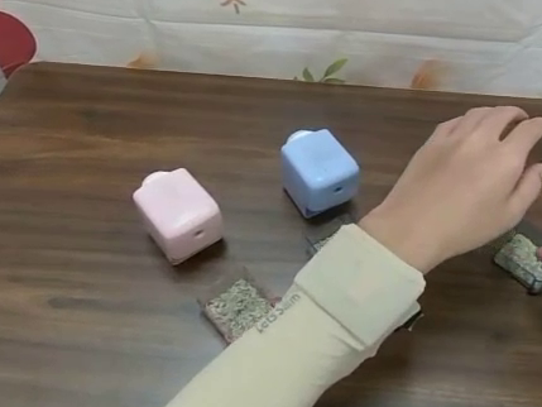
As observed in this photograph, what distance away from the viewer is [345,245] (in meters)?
0.380

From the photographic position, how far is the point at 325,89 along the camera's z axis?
72.0 centimetres

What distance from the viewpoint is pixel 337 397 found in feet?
1.675

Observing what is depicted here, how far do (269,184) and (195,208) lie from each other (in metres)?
0.116

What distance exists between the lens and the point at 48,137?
0.674m

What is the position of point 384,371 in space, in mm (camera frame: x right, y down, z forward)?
(94, 151, 515)

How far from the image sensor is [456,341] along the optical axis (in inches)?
20.47

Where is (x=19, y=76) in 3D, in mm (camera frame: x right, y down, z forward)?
(-301, -171, 742)

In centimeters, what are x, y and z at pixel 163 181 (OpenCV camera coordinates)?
(-9.3, -2.3, 54.4)

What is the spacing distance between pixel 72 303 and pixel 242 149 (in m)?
0.226

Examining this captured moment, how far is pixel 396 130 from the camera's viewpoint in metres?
0.659

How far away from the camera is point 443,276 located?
564mm

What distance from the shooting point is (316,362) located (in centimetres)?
37.2

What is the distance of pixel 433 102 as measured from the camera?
28.38 inches

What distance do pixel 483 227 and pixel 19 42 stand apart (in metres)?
0.589

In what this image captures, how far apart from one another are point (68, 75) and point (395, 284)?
53.5 cm

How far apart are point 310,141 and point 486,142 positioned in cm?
20.0

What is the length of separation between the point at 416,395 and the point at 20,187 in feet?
1.428
